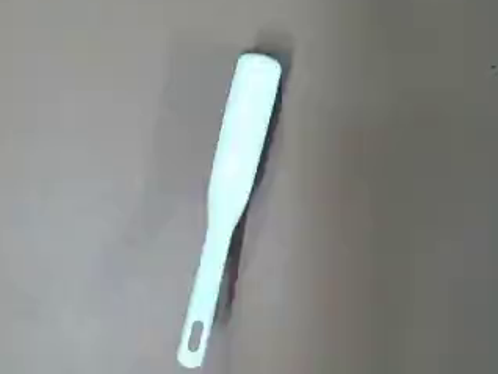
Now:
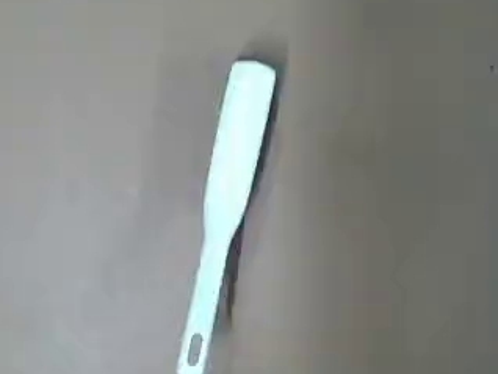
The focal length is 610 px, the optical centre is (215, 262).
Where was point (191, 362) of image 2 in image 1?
[192, 348]
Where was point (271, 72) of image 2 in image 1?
[277, 66]
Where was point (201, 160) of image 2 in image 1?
[205, 152]
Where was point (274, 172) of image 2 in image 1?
[277, 166]
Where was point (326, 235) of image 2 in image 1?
[327, 229]
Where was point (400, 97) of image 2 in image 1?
[403, 94]
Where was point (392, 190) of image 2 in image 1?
[393, 186]
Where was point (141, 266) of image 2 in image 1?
[144, 256]
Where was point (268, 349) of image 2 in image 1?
[267, 342]
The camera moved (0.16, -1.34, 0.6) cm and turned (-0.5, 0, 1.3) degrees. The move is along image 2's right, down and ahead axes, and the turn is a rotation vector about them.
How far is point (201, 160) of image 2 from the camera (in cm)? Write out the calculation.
In image 1: (205, 152)
Lens distortion: small
With the camera's turn undone = (205, 152) rotated by (0.5, 0, -1.3) degrees = (202, 147)
Disparity in y = 147 - 160 = -13 px
Pixels from centre = 147 - 262 = -115 px
Depth = (focal length · move down - pixels from centre · move ahead) / disparity = (610 · (-1.34) - (-115) · 0.6) / (-13) = (-817.4 - (-69)) / (-13) = -748.4 / (-13) = 57.6 cm
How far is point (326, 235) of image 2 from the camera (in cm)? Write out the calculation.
In image 1: (327, 229)
Lens distortion: small
With the camera's turn undone = (327, 229) rotated by (0.5, 0, -1.3) degrees = (326, 221)
Disparity in y = 221 - 235 = -14 px
Pixels from centre = 221 - 262 = -41 px
Depth = (focal length · move down - pixels from centre · move ahead) / disparity = (610 · (-1.34) - (-41) · 0.6) / (-14) = (-817.4 - (-24.6)) / (-14) = -792.8 / (-14) = 56.6 cm
